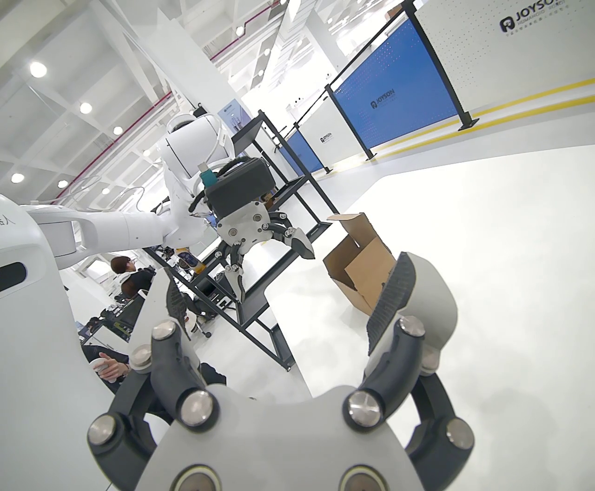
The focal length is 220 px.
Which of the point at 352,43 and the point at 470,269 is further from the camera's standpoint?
the point at 352,43

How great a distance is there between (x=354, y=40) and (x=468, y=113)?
3296 millimetres

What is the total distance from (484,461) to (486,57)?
2.689 meters

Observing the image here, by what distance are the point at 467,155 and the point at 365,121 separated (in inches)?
70.76

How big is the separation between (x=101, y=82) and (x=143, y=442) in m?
4.782

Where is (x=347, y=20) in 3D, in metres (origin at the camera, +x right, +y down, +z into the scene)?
(1.062, -4.279, 3.948)

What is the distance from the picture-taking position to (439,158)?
1.985 meters

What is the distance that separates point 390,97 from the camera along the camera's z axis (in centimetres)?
262.2

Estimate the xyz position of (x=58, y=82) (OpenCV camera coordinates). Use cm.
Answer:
(-304.3, -214.0, 260.1)

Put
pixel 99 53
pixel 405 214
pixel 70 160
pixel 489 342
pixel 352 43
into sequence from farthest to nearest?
pixel 352 43
pixel 70 160
pixel 99 53
pixel 405 214
pixel 489 342

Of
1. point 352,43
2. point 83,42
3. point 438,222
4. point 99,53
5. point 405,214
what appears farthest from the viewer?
point 352,43

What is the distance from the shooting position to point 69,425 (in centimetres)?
23.8

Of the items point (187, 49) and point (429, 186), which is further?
point (187, 49)

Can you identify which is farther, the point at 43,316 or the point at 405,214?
the point at 405,214

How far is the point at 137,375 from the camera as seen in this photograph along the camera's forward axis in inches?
3.05

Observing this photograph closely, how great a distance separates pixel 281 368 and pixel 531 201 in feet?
3.890

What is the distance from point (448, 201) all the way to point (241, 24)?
16.223 ft

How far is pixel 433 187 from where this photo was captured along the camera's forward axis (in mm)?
537

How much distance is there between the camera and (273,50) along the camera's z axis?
4399 millimetres

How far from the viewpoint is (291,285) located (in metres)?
0.659

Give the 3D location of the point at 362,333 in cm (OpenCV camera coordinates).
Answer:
(11.6, 14.6, 36.9)

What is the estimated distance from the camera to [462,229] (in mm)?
386

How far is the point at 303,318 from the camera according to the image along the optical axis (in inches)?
20.01
